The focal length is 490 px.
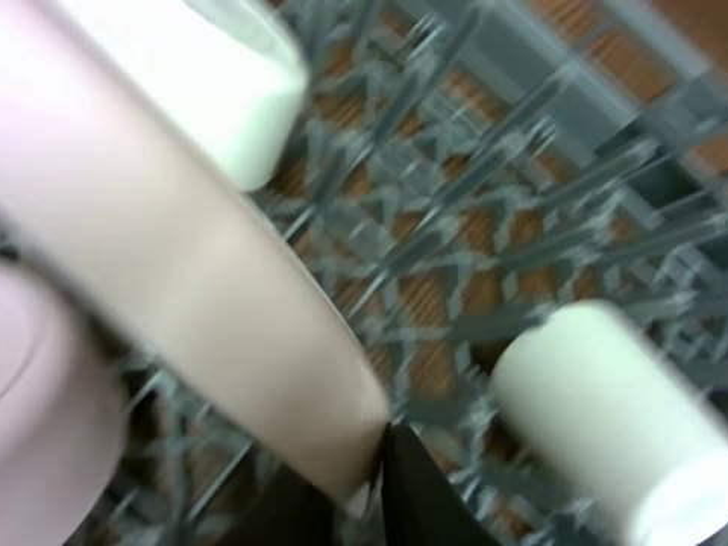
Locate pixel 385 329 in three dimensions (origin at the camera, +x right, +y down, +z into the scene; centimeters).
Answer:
(1.2, 3.0, 26.2)

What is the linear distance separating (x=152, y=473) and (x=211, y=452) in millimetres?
27

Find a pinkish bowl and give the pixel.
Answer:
[225,288]

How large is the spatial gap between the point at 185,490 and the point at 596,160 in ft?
0.977

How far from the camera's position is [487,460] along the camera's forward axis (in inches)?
10.00

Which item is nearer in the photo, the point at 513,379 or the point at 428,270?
the point at 513,379

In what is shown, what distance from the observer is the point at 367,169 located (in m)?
0.286

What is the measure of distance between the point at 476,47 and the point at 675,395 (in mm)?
217

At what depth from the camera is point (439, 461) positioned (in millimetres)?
259

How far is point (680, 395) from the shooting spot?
194 millimetres

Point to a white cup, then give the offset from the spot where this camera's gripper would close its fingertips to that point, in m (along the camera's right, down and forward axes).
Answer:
[621, 410], offset (0.101, 0.018, 0.095)

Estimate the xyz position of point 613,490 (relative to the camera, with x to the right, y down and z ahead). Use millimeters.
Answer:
(93, 81, 183)

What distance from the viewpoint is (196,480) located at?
0.227 meters

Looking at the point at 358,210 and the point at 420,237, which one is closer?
the point at 420,237

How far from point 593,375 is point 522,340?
0.035m

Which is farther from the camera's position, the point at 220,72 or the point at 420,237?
the point at 420,237

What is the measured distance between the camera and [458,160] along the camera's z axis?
0.974ft

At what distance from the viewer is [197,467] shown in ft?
0.751

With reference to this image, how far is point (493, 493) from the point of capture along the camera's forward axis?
0.858 feet
